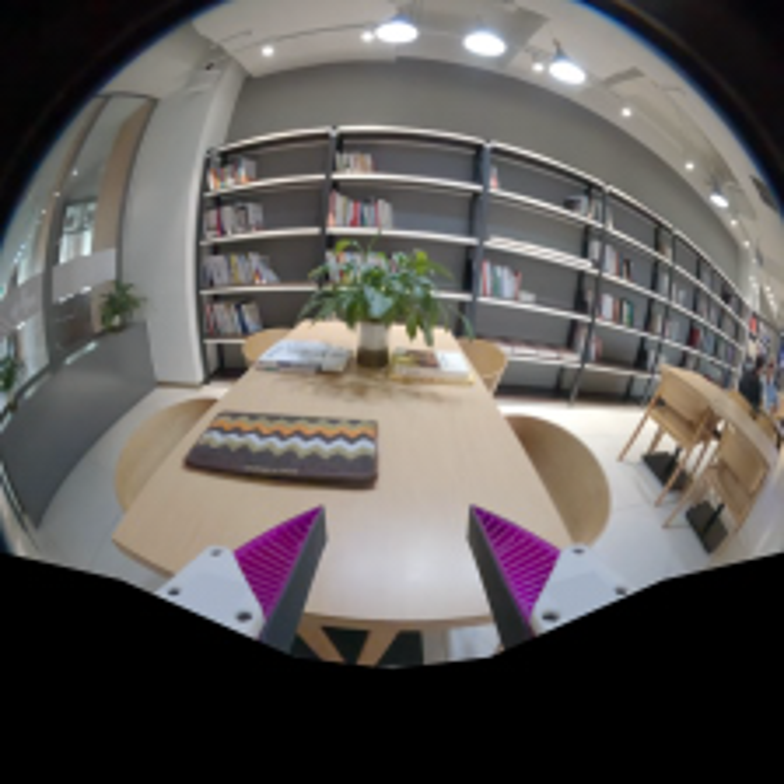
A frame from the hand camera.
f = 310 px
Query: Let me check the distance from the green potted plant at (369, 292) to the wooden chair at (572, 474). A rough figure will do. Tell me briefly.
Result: Estimated: 0.64 m.
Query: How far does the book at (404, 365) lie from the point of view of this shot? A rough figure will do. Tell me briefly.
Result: Looks like 0.84 m.
